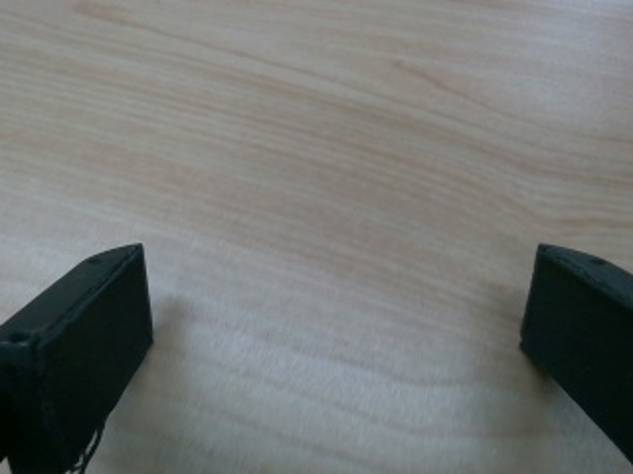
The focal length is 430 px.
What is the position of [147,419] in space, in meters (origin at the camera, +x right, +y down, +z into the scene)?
(-0.036, 0.039, 0.090)

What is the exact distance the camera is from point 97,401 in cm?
6.7

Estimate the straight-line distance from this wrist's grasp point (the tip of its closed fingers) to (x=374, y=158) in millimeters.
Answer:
33

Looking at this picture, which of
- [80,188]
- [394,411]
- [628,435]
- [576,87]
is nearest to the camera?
[628,435]

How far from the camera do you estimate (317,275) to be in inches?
4.19

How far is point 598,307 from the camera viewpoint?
0.069 meters

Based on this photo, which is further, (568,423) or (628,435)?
(568,423)

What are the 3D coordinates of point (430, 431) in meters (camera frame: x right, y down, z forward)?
(0.024, 0.041, 0.091)

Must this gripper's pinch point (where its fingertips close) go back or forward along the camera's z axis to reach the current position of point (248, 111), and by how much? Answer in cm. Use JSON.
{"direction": "forward", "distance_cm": 1.8}

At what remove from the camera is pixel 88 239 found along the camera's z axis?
108 millimetres

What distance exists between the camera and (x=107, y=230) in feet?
0.361

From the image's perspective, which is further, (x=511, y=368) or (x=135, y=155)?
(x=135, y=155)

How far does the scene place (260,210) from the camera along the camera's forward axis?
11.4cm

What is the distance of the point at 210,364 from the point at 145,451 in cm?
2.1

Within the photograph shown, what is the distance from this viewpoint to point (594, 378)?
2.79 inches

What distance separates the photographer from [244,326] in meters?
0.100

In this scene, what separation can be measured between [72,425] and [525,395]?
0.289 ft

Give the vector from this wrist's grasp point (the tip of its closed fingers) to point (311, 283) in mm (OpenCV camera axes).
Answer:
(-6, 5, -7)

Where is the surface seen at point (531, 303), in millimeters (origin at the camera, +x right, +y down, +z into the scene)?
(42, 13, 85)

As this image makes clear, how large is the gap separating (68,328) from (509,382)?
0.088 m

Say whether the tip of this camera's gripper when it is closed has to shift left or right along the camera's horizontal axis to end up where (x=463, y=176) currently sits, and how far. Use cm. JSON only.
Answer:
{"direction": "right", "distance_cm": 3.7}

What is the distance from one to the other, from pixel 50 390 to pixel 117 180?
0.074m

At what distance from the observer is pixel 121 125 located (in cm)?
12.7

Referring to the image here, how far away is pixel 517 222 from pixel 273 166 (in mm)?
67

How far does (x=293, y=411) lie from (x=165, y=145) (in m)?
0.082

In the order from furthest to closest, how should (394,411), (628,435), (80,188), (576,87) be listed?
(576,87)
(80,188)
(394,411)
(628,435)

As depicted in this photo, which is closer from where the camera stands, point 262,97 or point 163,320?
point 163,320
